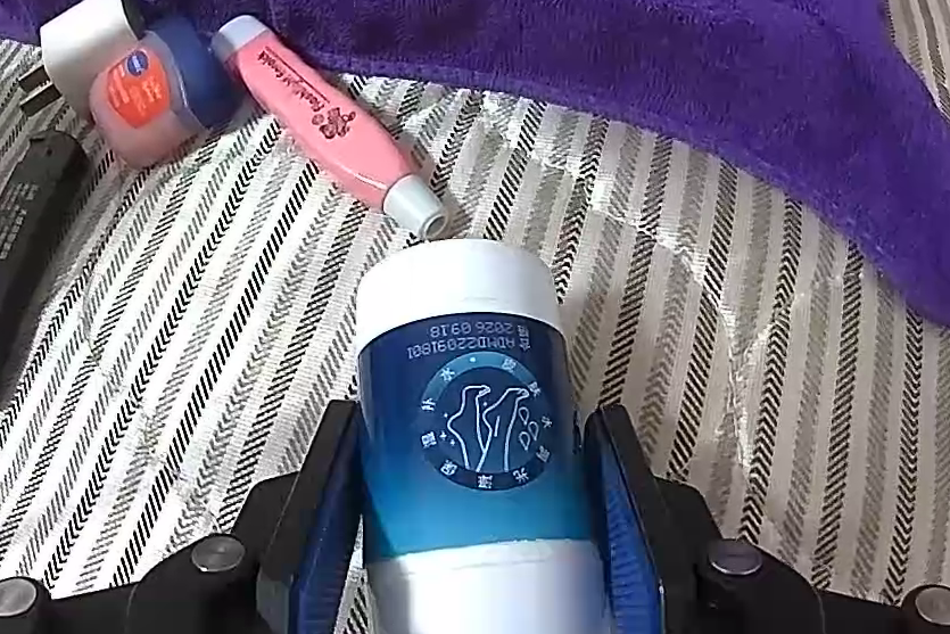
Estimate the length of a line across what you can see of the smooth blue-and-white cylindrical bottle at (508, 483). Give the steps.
True size ≈ 3.2 cm
Endpoints: (367, 497), (588, 476)
Size in the image = √((588 − 367)² + (497 − 476)²) = 222 px
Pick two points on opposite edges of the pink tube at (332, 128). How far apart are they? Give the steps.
True size ≈ 1.7 cm
Endpoints: (307, 156), (355, 103)
Size in the image = √((355 − 307)² + (156 − 103)²) = 72 px
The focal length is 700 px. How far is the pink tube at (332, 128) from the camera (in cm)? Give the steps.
Distance from the camera = focal length × true size / size in the image = 700 × 1.7 / 72 = 16.5 cm
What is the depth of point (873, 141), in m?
0.127
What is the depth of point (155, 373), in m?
0.139
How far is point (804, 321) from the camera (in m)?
0.134
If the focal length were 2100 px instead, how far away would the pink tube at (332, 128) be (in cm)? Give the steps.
Distance from the camera = focal length × true size / size in the image = 2100 × 1.7 / 72 = 49.6 cm
